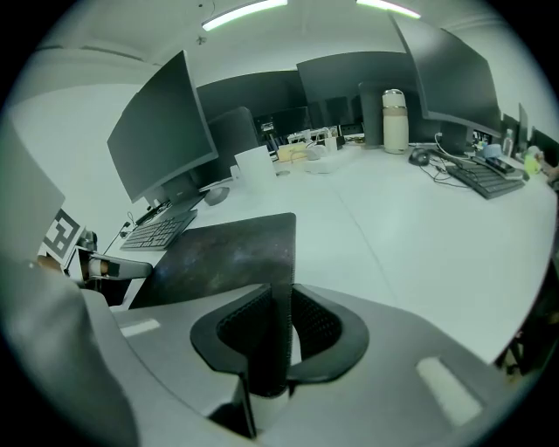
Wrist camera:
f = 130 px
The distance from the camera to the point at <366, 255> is 0.117 metres.
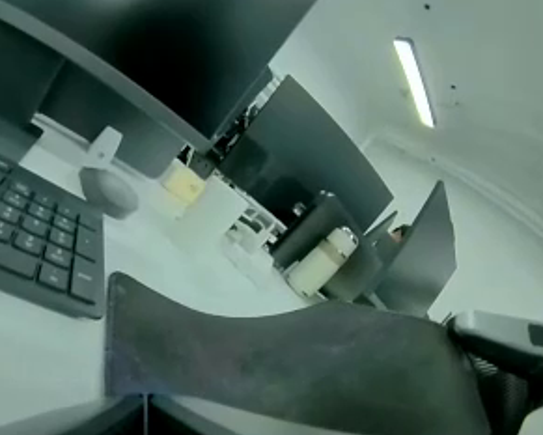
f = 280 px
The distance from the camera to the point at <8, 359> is 0.070 metres.
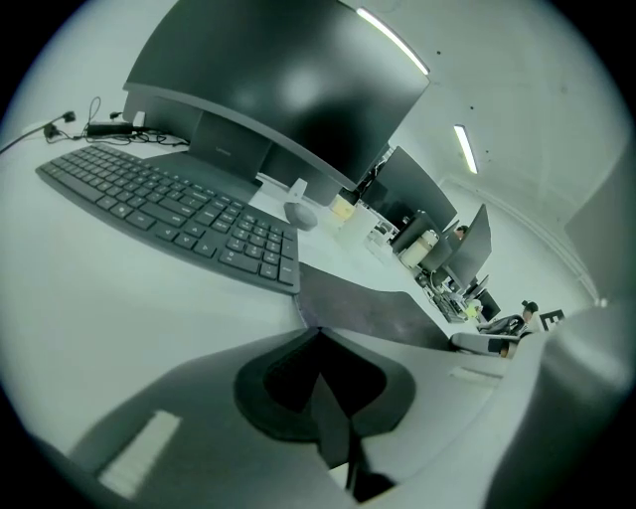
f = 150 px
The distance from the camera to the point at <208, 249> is 0.115 metres.
